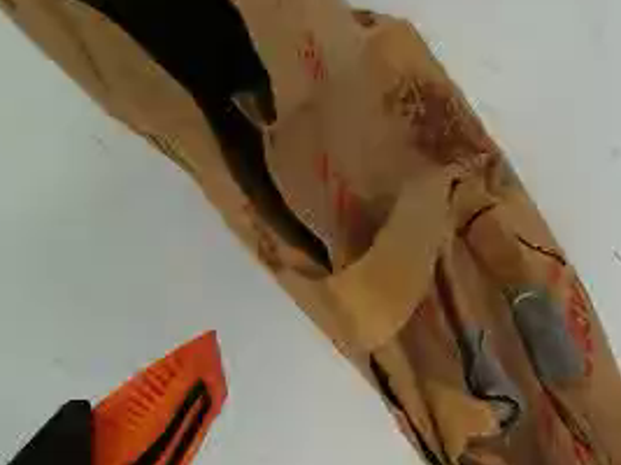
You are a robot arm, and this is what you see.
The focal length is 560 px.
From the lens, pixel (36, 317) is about 48.1 centimeters away.
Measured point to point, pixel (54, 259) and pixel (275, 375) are 18.5 centimeters apart.
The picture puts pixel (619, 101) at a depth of 40.2 centimeters.
